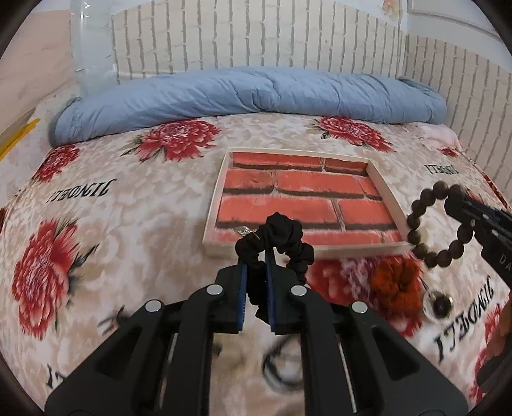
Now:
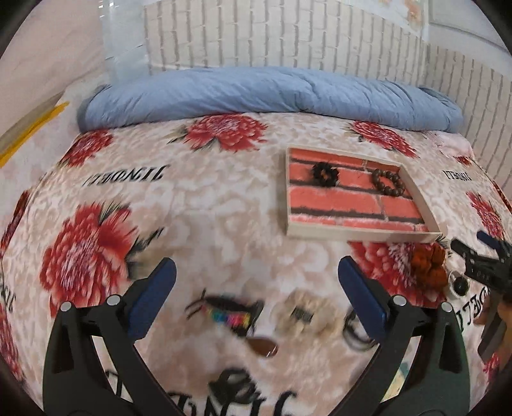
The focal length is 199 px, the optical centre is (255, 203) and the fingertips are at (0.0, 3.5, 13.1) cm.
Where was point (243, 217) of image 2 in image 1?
[166, 232]
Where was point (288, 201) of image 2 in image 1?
[212, 214]
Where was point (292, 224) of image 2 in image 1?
[210, 242]
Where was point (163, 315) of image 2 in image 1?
[87, 329]
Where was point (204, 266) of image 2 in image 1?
[126, 283]
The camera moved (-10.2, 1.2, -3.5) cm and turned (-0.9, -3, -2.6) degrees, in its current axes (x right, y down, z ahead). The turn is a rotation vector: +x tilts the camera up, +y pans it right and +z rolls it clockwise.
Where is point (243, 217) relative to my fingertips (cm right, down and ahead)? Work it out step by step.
In image 1: (166, 232)
Lens distortion: too large to triangulate
Depth by eye ≈ 32.0 cm
Right of the camera = (x - centre x) * depth / focal length = (243 - 255) * 32.0 / 199 = -1.9 cm
Down from the camera = (y - centre y) * depth / focal length = (217 - 203) * 32.0 / 199 = 2.3 cm
Offset = (right, down, depth) - fingertips = (-1.9, 2.3, 32.0) - (0.0, 3.5, 13.1) = (-1.9, -1.2, 18.9) cm
Between the fingers? no
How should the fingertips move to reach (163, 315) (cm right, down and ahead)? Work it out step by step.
In image 1: (87, 329)
Lens distortion: too large to triangulate
Depth by eye ≈ 20.3 cm
Right of the camera ≈ -11.8 cm
Down from the camera ≈ 14.2 cm
Offset = (right, down, depth) - fingertips = (-11.8, 14.2, 20.3) - (0.0, 3.5, 13.1) = (-11.8, 10.7, 7.2) cm
Between the fingers? no
